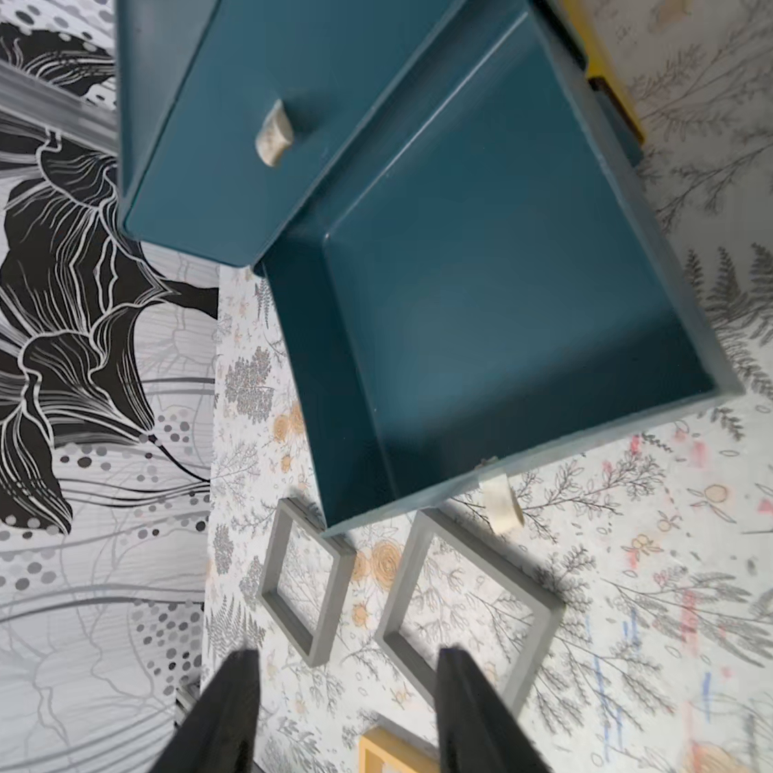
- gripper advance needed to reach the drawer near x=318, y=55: 15.4 centimeters
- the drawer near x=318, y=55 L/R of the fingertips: Left
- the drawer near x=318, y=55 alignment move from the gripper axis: 1.2 centimeters left, 12.3 centimeters up
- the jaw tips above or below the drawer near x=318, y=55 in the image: Below
